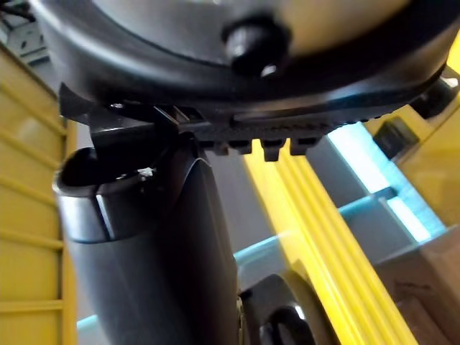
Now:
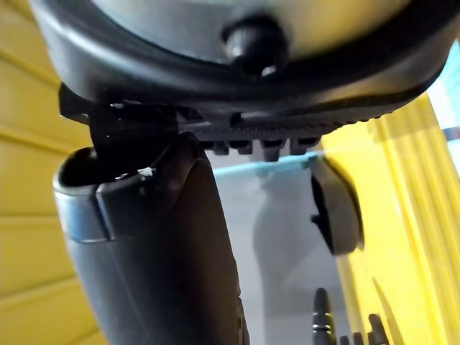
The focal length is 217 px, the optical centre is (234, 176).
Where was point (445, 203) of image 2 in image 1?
[374, 321]
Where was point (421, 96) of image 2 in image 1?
[325, 234]
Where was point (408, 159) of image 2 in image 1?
[333, 286]
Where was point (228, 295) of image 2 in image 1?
on the gripper
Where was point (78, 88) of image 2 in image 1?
on the gripper
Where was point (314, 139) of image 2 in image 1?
on the gripper
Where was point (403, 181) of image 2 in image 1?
[337, 307]
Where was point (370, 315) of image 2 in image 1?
out of view
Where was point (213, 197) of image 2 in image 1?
on the gripper
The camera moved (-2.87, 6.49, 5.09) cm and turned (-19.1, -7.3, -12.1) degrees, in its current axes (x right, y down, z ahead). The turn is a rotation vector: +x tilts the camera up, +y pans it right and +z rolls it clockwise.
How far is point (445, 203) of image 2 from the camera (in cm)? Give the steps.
Match in image 1: (374, 321)
Lens distortion: small
With the camera's turn undone = (374, 321) rotated by (19.1, 7.3, 12.1) degrees = (364, 265)
Disparity in x = 364 - 445 = -81 px
Pixels from centre = 364 - 234 = 130 px
Depth = (focal length × move right - pixels from centre × move ahead) / disparity = (217 × (-2.87) - 130 × 5.09) / (-81) = (-622.79 - 661.7) / (-81) = -1284.49 / (-81) = 15.9 cm
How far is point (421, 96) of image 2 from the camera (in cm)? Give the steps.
Match in image 1: (325, 234)
Lens distortion: small
With the camera's turn undone = (325, 234) rotated by (19.1, 7.3, 12.1) degrees = (347, 183)
Disparity in y = 183 - 96 = 87 px
Pixels from centre = 183 - 176 = 7 px
Depth = (focal length × move down - pixels from centre × move ahead) / disparity = (217 × 6.49 - 7 × 5.09) / 87 = (1408.33 - 35.63) / 87 = 1372.7 / 87 = 15.8 cm
